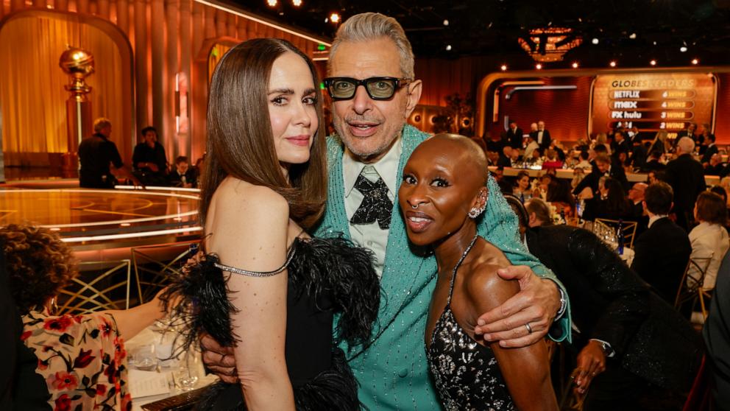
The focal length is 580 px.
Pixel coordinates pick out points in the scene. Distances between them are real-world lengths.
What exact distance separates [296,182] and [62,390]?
3.56ft

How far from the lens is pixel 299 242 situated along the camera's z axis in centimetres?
145

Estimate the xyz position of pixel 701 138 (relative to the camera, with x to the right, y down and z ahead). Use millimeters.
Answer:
(7946, -1572, 13594)

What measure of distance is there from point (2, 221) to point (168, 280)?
2310 millimetres

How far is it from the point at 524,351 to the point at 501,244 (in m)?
0.40

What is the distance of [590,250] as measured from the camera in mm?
2746

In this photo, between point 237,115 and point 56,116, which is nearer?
point 237,115

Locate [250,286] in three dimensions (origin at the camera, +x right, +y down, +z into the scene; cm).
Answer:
(-25, 18, 126)

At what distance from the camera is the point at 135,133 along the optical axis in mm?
12305

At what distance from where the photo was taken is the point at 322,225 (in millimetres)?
1788

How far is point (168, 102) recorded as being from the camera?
40.8 feet

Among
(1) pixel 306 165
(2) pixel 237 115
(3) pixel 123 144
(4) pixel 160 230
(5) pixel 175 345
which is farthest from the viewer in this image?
(3) pixel 123 144

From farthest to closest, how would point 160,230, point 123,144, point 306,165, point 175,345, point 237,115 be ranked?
point 123,144 > point 160,230 > point 175,345 > point 306,165 > point 237,115

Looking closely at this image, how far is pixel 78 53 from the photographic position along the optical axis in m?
12.1

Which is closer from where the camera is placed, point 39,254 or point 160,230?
point 39,254

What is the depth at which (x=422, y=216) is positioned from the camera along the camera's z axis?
1426 millimetres

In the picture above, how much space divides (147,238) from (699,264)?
15.9 ft

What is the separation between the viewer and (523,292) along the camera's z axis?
1307mm

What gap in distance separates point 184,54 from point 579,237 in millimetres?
11777

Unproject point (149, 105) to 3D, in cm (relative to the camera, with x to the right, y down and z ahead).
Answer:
(-461, -213, 1230)

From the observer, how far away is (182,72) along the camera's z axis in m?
12.8

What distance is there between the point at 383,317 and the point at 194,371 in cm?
99

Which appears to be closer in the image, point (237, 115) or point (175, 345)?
point (237, 115)
